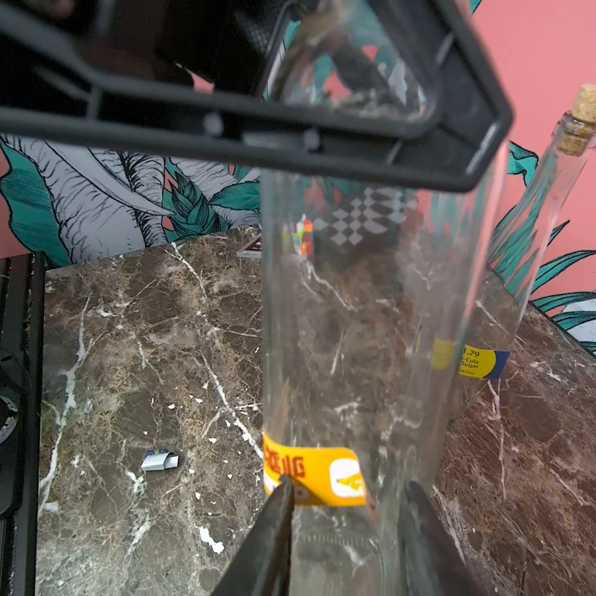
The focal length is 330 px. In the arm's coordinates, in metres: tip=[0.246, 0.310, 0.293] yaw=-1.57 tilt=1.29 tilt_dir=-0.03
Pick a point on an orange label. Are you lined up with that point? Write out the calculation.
Orange label: pixel (323, 470)
Where the gripper would land if it went straight down: (345, 497)
Offset right in the image ≈ -0.008 m
Offset up in the image ≈ 0.002 m
Image right, in the arm's axes = (cos(yaw), sin(yaw)) = (cos(-1.57), sin(-1.57)) = (0.001, -1.000)
Image up, in the arm's axes = (-sin(yaw), cos(yaw)) = (1.000, 0.001)
Move = offset right × image right + offset up × image up = -0.008 × (0.001, -1.000) + 0.002 × (1.000, 0.001) = (0.002, 0.008) m
Goal = tip + move = (0.246, 0.310) + (0.002, 0.008) = (0.248, 0.318) m
Distance to move = √(0.002² + 0.008²) = 0.008 m
Lined up (within 0.02 m)? 0.008 < 0.02, so yes
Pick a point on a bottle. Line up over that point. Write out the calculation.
Bottle: pixel (521, 232)
Where the gripper would land if it went straight down: (345, 497)
Offset right in the image ≈ 0.145 m
Offset up in the image ≈ 0.204 m
Image right, in the arm's axes = (cos(yaw), sin(yaw)) = (cos(-1.57), sin(-1.57)) = (0.001, -1.000)
Image up, in the arm's axes = (-sin(yaw), cos(yaw)) = (1.000, 0.001)
Move = offset right × image right + offset up × image up = 0.145 × (0.001, -1.000) + 0.204 × (1.000, 0.001) = (0.204, -0.145) m
Goal = tip + move = (0.246, 0.310) + (0.204, -0.145) = (0.450, 0.165) m
Distance to move = √(0.204² + (-0.145)²) = 0.250 m
Already lined up (within 0.02 m)? 0.250 ≥ 0.02, so no
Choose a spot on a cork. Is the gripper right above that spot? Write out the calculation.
Cork: pixel (594, 100)
Where the gripper would land if it went straight down: (345, 497)
Offset right in the image ≈ 0.146 m
Offset up in the image ≈ 0.198 m
Image right, in the arm's axes = (cos(yaw), sin(yaw)) = (cos(-1.57), sin(-1.57)) = (0.001, -1.000)
Image up, in the arm's axes = (-sin(yaw), cos(yaw)) = (1.000, 0.001)
Move = offset right × image right + offset up × image up = 0.146 × (0.001, -1.000) + 0.198 × (1.000, 0.001) = (0.198, -0.146) m
Goal = tip + move = (0.246, 0.310) + (0.198, -0.146) = (0.444, 0.164) m
Distance to move = √(0.198² + (-0.146)²) = 0.246 m
Lined up (within 0.02 m)? 0.246 ≥ 0.02, so no
